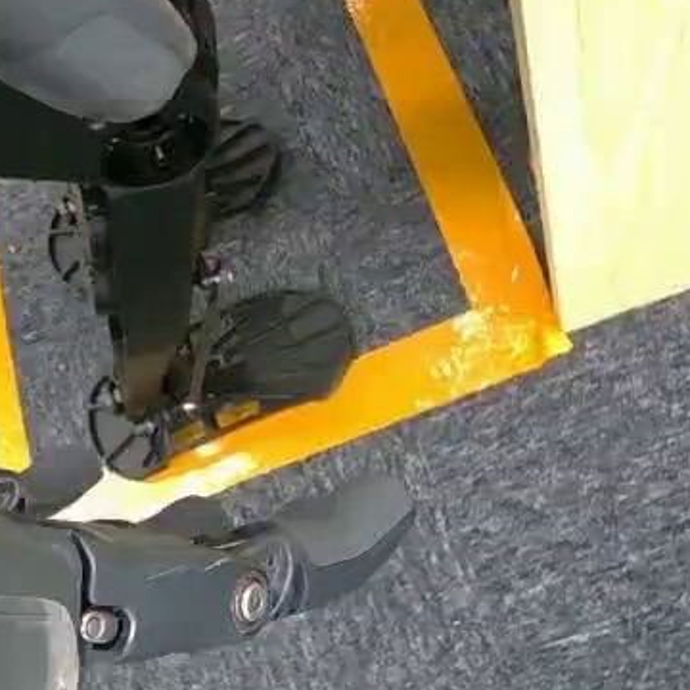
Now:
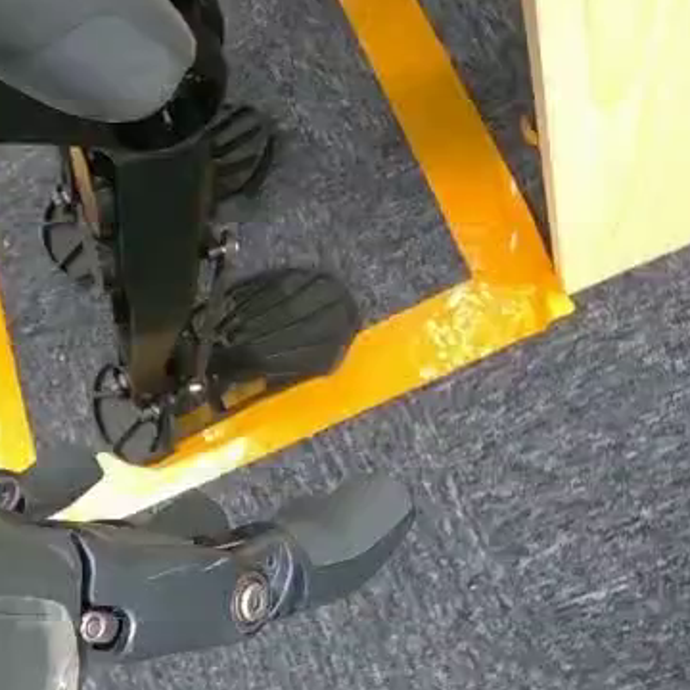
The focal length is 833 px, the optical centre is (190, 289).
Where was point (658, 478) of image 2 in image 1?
[647, 523]
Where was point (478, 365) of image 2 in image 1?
[473, 398]
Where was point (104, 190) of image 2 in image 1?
[97, 218]
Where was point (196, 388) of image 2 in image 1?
[190, 406]
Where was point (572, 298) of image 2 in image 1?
[569, 336]
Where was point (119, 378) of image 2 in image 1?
[114, 393]
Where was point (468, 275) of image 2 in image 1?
[468, 306]
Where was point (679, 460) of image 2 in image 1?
[669, 507]
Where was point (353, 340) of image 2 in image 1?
[350, 365]
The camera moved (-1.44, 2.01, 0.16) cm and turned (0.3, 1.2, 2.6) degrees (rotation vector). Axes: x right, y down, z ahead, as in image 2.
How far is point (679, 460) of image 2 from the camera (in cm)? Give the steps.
Same point in image 1: (669, 507)
Lens distortion: small
Without the rotation = (669, 507) rotated by (-0.3, -1.2, -2.6) degrees = (656, 488)
Shift in y = 488 - 460 = 28 px
Pixels from centre = 488 - 289 = 199 px
Depth = (focal length * move down - pixels from centre * move ahead) / shift = (833 * 2.01 - 199 * 0.16) / 28 = (1674.33 - 31.84) / 28 = 1642.49 / 28 = 58.7 cm
